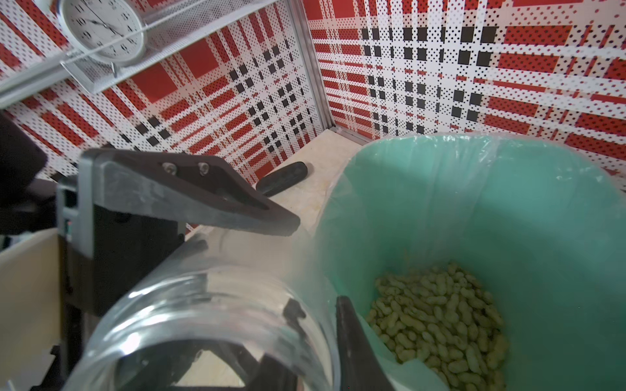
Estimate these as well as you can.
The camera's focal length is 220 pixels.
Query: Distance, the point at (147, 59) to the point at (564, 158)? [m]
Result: I get 0.623 meters.
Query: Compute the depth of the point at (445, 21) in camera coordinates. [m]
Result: That's 0.368 meters.
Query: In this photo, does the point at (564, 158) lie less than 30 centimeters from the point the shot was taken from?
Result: yes
